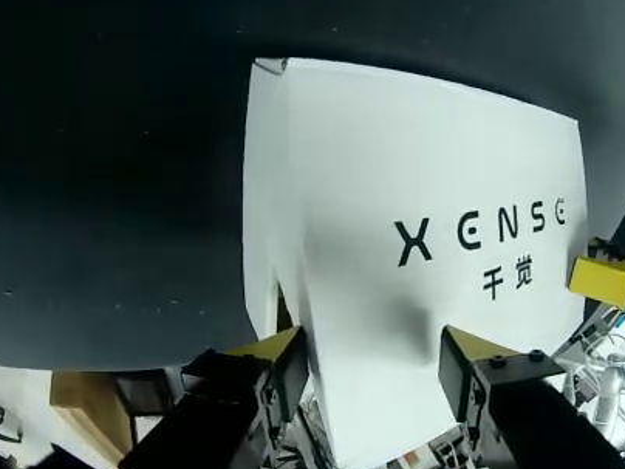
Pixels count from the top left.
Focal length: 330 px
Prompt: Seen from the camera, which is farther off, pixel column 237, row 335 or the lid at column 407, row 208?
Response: pixel column 237, row 335

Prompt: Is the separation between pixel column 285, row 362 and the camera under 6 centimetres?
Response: Nope

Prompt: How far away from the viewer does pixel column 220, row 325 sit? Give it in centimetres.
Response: 20.2

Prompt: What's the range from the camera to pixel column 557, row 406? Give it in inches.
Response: 2.1

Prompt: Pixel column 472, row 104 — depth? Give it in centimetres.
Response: 13.1

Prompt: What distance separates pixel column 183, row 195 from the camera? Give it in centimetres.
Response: 14.7

